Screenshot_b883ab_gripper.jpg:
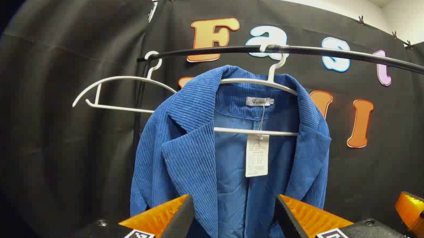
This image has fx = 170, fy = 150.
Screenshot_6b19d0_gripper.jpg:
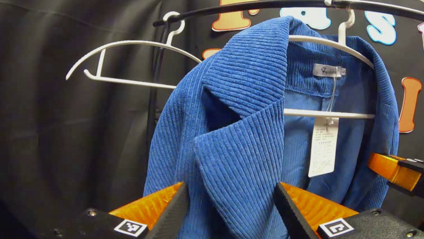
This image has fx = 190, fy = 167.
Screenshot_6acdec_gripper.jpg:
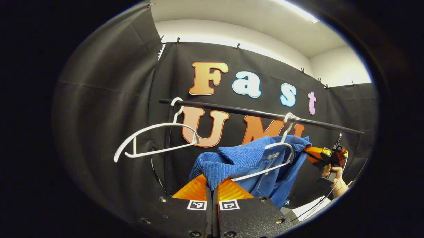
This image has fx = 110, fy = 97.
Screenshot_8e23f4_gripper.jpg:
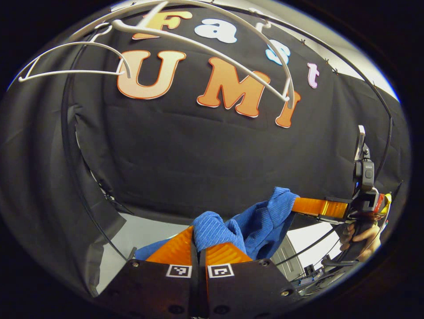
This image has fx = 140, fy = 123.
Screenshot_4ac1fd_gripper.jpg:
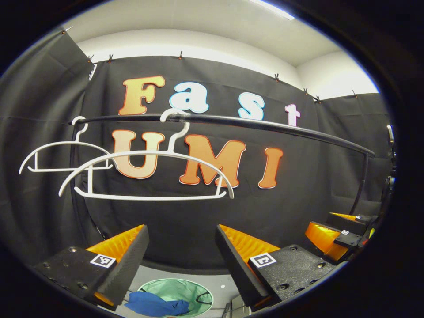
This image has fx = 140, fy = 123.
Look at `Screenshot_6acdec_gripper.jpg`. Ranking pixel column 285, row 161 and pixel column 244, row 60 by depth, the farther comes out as pixel column 244, row 60.
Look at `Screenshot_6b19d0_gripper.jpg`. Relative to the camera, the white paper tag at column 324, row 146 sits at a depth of 8 in.
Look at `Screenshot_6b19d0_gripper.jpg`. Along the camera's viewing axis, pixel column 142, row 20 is 28 in out.
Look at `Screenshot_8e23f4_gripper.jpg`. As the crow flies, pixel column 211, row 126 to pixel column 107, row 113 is 22 in.
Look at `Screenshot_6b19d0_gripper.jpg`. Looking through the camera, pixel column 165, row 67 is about 33 in away.
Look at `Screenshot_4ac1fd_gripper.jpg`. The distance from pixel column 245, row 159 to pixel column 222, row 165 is 5 in.
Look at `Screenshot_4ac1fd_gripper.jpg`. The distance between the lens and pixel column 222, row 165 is 29 in.
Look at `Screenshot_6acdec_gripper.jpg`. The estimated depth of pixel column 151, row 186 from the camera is 26 in.
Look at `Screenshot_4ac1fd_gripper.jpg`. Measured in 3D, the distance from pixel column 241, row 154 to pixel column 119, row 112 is 29 in.
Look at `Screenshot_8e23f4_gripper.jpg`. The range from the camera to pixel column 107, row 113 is 22 in.
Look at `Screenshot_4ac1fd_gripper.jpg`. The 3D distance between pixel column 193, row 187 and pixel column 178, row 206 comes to 6 in.
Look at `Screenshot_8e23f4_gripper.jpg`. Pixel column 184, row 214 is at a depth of 40 in.
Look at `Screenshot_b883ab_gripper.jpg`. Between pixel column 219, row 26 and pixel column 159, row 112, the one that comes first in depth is pixel column 159, row 112.
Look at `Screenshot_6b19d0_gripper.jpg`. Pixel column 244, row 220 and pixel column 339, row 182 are 7 in apart.
